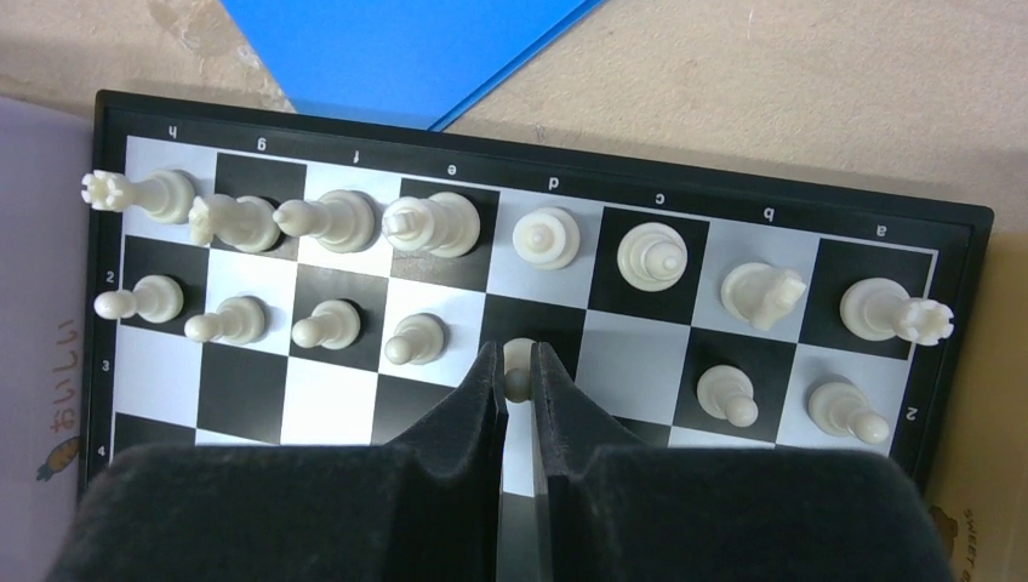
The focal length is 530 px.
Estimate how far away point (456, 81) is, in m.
0.171
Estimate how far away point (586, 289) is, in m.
0.160
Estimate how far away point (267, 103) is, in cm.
18.3
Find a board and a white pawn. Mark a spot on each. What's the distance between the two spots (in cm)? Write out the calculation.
Board: at (176, 391), depth ≈ 18.0 cm
White pawn: at (152, 302), depth ≈ 17.0 cm
Gap across the image ≈ 3.1 cm
Depth gap = 18.0 − 17.0 = 1.0 cm
Straight-line distance = √(gap across the image² + depth gap²) = √(3.1² + 1.0²) = 3.3 cm
